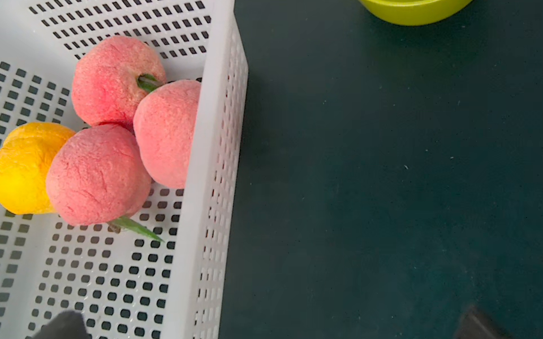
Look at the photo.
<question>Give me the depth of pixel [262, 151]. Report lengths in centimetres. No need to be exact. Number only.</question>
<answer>31</answer>
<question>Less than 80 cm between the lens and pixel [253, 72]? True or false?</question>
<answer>true</answer>
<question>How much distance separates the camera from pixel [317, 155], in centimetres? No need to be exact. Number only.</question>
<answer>29</answer>
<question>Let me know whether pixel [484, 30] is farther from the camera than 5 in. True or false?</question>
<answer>true</answer>
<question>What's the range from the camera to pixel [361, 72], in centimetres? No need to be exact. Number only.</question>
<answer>29</answer>
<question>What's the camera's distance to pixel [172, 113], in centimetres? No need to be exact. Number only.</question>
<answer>25</answer>
